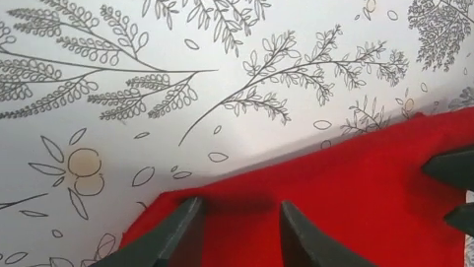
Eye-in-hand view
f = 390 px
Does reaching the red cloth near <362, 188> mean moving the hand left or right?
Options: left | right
right

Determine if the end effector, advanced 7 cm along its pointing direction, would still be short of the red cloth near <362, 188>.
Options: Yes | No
No

